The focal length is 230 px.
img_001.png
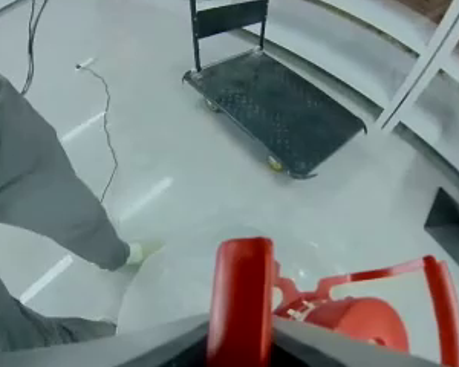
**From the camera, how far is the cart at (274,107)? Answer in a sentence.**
The camera is 1.15 metres from the cart at (274,107).

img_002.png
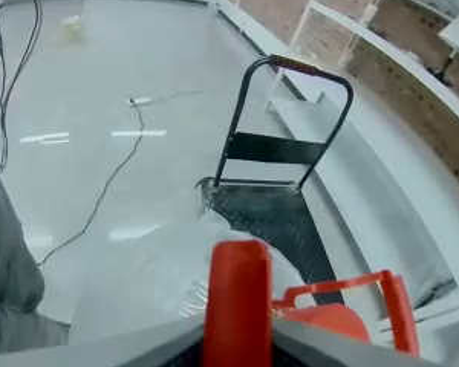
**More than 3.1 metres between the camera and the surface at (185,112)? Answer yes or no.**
no

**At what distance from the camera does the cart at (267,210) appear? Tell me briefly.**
Roughly 1.16 metres.

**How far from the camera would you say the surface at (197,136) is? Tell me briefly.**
Maybe 1.67 metres.

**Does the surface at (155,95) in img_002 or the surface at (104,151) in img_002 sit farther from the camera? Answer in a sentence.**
The surface at (155,95) in img_002 is the more distant one.

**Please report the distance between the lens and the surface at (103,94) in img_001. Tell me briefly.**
Somewhere near 1.45 metres.

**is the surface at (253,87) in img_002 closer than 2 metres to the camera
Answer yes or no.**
no

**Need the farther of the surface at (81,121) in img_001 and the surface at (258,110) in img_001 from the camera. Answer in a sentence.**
The surface at (81,121) in img_001 is more distant.

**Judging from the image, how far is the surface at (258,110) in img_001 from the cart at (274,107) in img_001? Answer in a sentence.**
They're about 0.09 metres apart.

